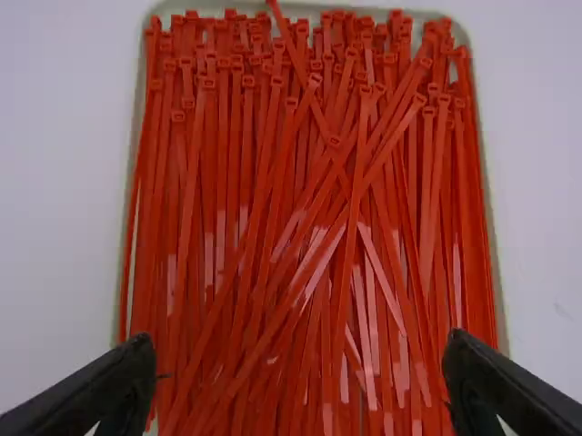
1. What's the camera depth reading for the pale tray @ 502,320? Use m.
0.248
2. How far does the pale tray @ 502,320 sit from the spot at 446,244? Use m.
0.066
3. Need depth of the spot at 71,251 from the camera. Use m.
0.237
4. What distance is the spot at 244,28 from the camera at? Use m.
0.275
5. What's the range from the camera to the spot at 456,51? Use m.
0.285
